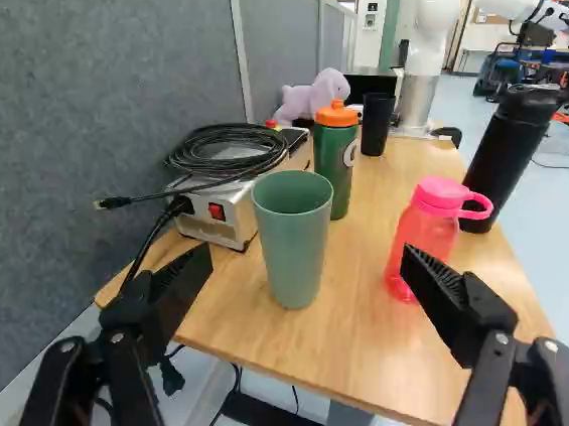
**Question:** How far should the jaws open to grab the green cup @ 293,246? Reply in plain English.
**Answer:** Close to 7.0 centimetres.

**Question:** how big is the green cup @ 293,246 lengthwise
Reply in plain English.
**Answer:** 17.7 centimetres or so.

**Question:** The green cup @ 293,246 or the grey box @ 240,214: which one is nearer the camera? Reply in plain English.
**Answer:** Going with the green cup.

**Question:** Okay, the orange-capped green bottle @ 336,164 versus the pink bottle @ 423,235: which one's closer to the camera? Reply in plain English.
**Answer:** Going with the pink bottle.

